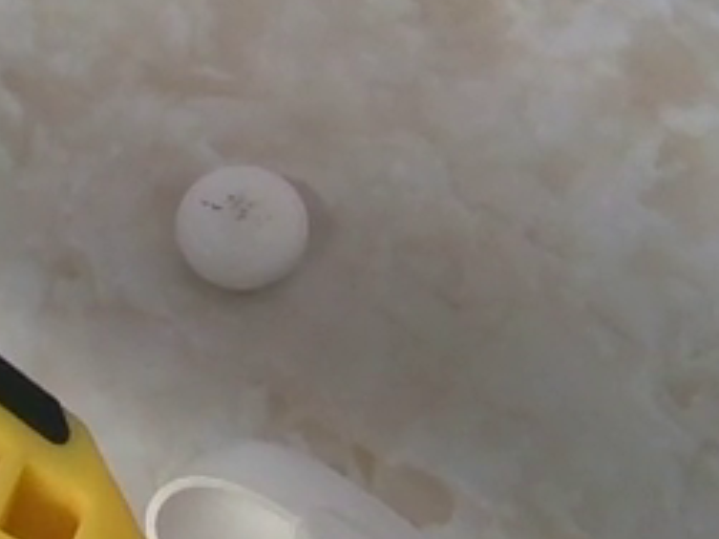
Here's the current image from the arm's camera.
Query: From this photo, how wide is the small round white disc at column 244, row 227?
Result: Looks like 4.9 centimetres.
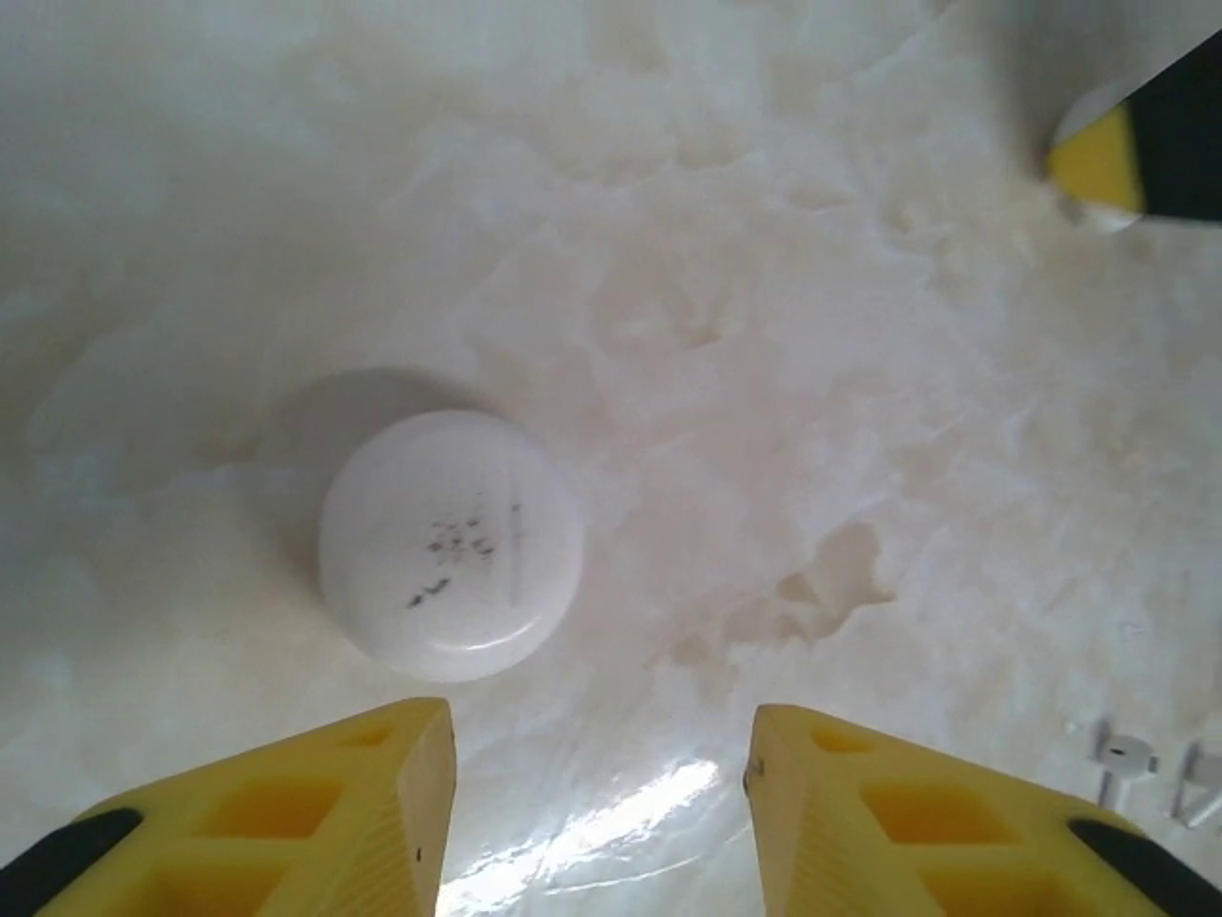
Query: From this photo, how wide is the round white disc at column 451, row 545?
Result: Looks like 4.8 centimetres.
